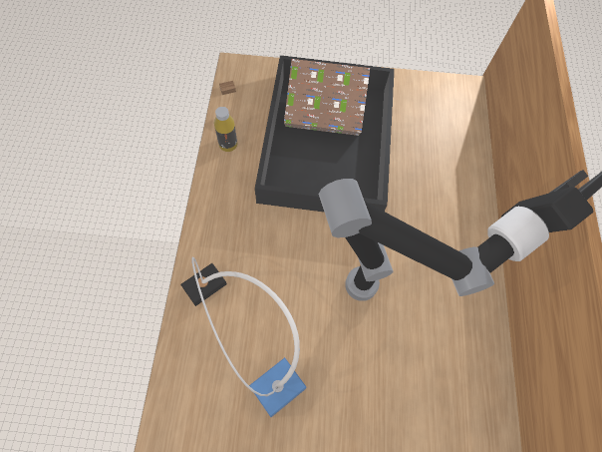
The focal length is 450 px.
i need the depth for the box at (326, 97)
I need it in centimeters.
110.1 centimeters

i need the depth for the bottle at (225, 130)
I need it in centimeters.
105.4 centimeters

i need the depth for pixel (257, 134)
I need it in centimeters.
116.1 centimeters

